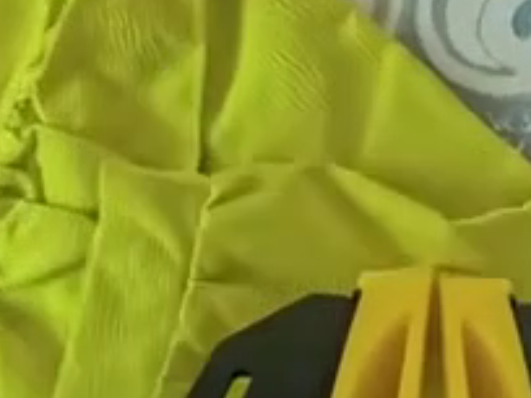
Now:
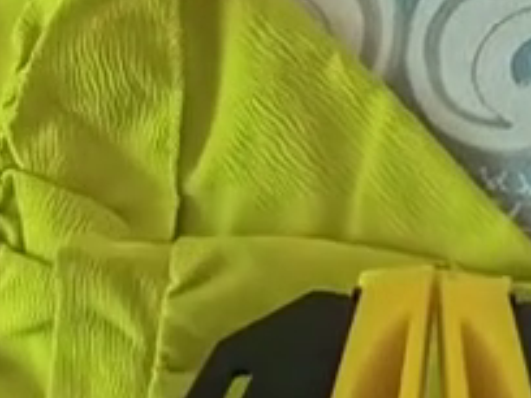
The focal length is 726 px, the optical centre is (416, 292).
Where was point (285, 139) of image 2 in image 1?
[304, 87]
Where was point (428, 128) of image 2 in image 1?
[437, 76]
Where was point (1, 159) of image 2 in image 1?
[22, 117]
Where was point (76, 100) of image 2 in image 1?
[102, 56]
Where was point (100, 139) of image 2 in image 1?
[123, 94]
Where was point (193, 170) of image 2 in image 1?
[215, 120]
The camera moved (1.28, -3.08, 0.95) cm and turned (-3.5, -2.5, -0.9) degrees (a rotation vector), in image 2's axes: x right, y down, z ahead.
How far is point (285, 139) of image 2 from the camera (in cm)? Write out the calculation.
Match in image 1: (304, 87)
Lens distortion: small
Without the rotation = (304, 87) rotated by (3.5, 2.5, 0.9) degrees = (338, 38)
Disparity in y = 38 − 139 = -101 px
Pixels from centre = 38 − 292 = -254 px
Depth = (focal length × move down − pixels from centre × move ahead) / disparity = (726 × (-3.08) − (-254) × 0.95) / (-101) = (-2236.08 − (-241.3)) / (-101) = -1994.78 / (-101) = 19.8 cm
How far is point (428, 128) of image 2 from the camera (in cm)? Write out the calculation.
Match in image 1: (437, 76)
Lens distortion: small
Without the rotation = (437, 76) rotated by (3.5, 2.5, 0.9) degrees = (473, 27)
Disparity in y = 27 − 128 = -101 px
Pixels from centre = 27 − 292 = -265 px
Depth = (focal length × move down − pixels from centre × move ahead) / disparity = (726 × (-3.08) − (-265) × 0.95) / (-101) = (-2236.08 − (-251.75)) / (-101) = -1984.33 / (-101) = 19.6 cm
